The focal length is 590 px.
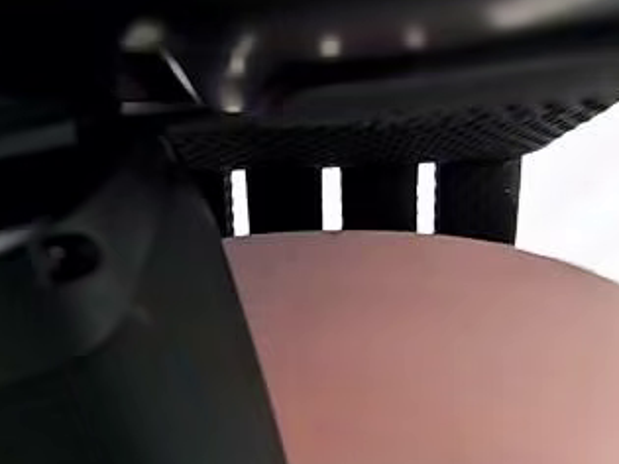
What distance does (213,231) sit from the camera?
0.221ft

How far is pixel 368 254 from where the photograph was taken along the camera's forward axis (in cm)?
9.5

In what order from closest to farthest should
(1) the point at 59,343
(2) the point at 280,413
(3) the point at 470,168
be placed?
(1) the point at 59,343, (2) the point at 280,413, (3) the point at 470,168

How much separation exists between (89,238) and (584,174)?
490mm

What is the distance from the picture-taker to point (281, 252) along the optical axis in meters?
0.092

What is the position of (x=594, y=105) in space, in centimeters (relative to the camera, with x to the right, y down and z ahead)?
(3.3, -1.4, 7.1)

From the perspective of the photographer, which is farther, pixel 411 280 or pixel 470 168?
pixel 470 168

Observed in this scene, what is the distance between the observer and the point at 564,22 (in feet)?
0.172

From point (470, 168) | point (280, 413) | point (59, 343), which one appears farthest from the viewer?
point (470, 168)

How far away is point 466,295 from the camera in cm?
9.6

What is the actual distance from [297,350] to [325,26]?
0.051 metres

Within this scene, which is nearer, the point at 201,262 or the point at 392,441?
the point at 201,262

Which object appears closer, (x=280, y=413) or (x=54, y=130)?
(x=54, y=130)

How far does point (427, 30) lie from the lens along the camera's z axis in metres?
0.051

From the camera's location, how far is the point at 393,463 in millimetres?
89

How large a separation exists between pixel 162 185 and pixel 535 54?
0.035 m

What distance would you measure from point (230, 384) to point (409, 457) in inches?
1.68

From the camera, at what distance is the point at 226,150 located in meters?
0.075

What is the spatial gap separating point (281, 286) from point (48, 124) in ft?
0.142

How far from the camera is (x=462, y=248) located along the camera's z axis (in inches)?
3.83

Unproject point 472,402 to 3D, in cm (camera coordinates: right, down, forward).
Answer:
(2.7, 2.8, 9.3)

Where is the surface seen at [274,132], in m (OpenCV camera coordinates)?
(-0.004, -0.011, 0.071)
